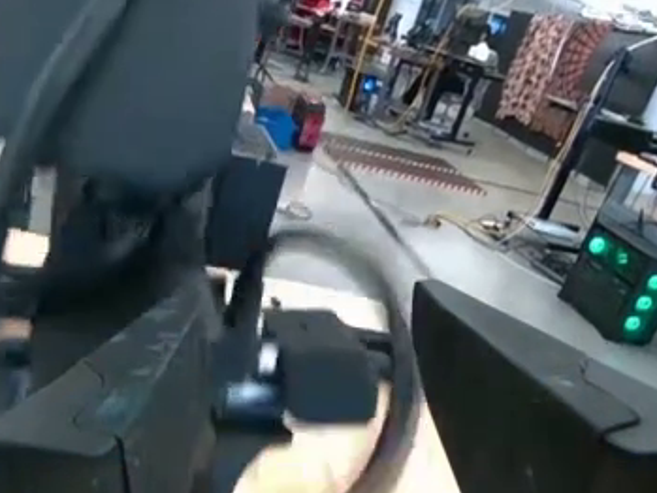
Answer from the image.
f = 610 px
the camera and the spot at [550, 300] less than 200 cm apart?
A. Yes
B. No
B
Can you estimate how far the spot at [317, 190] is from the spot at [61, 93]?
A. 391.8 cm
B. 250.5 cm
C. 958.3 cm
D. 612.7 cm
A
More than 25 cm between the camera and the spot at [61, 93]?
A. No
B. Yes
A
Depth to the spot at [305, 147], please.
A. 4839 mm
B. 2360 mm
A
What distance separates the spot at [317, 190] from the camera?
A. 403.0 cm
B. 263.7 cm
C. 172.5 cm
A
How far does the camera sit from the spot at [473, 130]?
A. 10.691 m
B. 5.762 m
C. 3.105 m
B
